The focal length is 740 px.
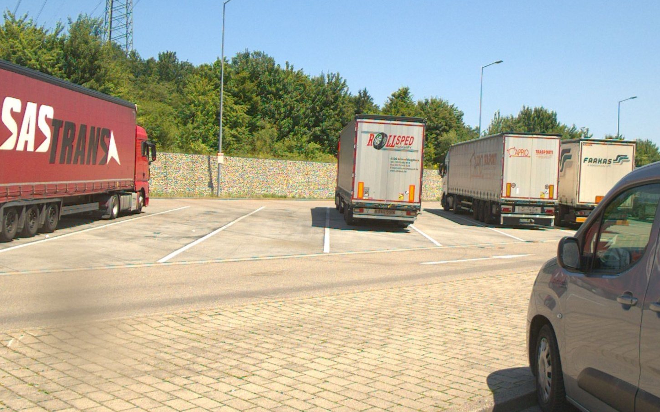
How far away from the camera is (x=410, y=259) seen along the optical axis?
1726cm

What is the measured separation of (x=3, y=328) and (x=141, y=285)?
152 inches

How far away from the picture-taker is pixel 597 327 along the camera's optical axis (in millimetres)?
4410

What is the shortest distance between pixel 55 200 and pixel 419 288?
13146 mm

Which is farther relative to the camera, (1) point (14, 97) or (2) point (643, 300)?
(1) point (14, 97)

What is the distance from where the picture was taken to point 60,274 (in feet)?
43.0

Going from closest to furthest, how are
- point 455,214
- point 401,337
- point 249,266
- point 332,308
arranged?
1. point 401,337
2. point 332,308
3. point 249,266
4. point 455,214

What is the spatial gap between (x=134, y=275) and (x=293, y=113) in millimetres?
44931

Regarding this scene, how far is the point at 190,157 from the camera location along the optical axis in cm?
4752

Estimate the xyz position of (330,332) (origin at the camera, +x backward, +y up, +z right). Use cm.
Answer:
(-741, -121, 1)

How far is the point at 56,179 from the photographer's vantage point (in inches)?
803

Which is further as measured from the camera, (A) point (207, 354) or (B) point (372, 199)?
(B) point (372, 199)

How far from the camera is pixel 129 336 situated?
6.88m

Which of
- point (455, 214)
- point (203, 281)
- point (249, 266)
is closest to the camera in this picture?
point (203, 281)

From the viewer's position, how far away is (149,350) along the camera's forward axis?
647 centimetres

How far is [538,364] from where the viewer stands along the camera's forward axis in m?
5.63

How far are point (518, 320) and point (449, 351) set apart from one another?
1.99m

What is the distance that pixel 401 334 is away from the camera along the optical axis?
24.5ft

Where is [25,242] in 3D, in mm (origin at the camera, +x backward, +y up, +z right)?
(-18086, -849, -7397)

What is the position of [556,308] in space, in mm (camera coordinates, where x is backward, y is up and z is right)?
(-5131, -682, 1579)

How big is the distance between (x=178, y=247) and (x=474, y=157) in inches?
898

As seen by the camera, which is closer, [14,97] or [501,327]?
[501,327]

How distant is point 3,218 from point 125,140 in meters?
9.90
